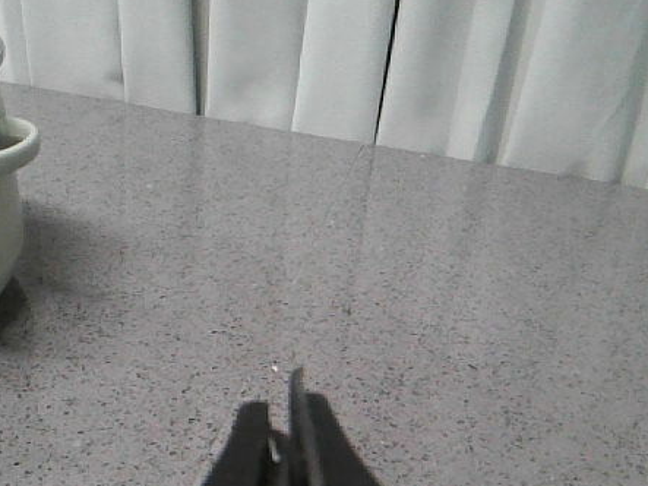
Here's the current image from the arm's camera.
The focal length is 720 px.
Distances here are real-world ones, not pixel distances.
**Based on this photo, what's the distance between the point at (623, 107) and the point at (533, 31)? No need to be exact.**
I get 110 millimetres.

**which is deeper the point at (367, 328) or the point at (530, 32)**
That's the point at (530, 32).

**Quick check: how far is the point at (530, 32) from the point at (477, 32)? No need to be exact.**
roughly 49 millimetres

